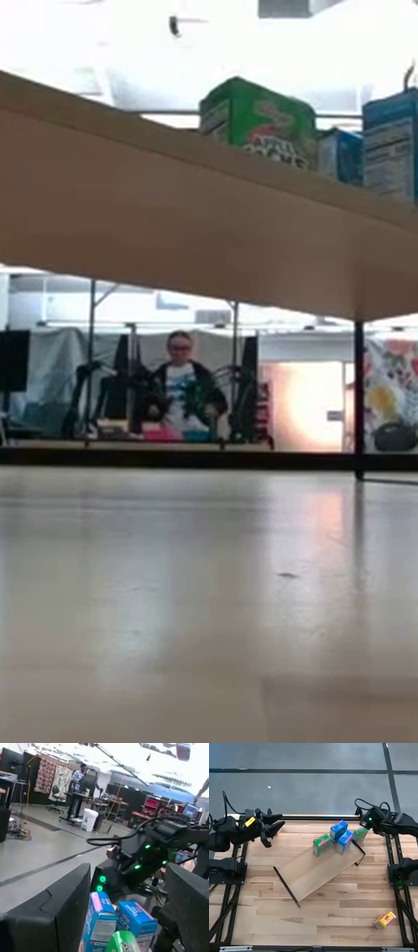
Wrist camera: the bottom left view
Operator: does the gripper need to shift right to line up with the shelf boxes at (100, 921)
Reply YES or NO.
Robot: NO
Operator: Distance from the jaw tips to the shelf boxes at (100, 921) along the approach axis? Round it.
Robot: The shelf boxes at (100, 921) is 17 cm ahead.
